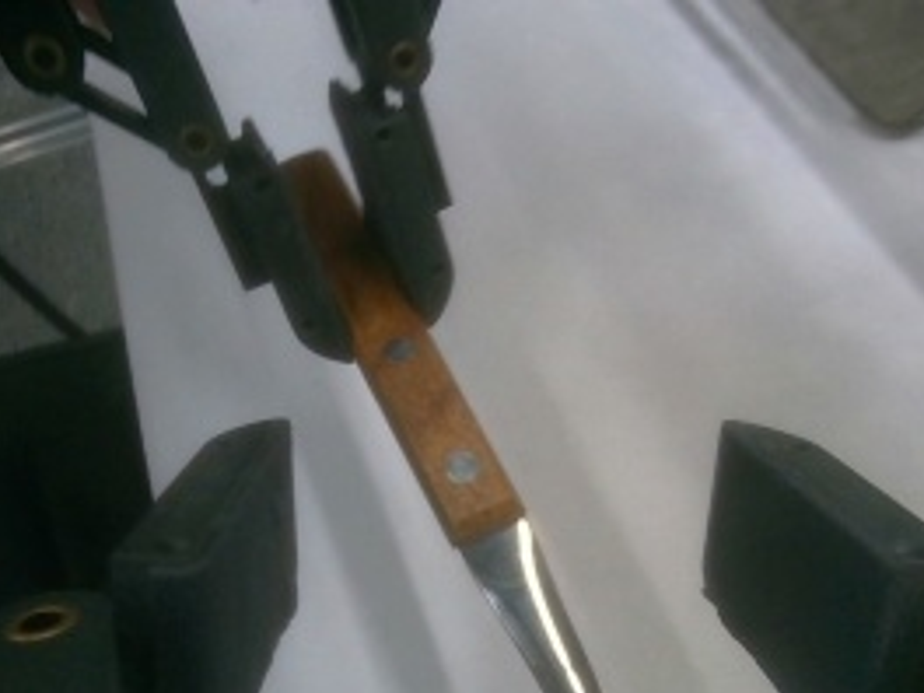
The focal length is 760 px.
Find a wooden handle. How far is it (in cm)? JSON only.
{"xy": [425, 411], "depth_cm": 13.0}
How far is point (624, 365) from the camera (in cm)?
20.5
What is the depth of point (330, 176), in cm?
15.2
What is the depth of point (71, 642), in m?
0.063
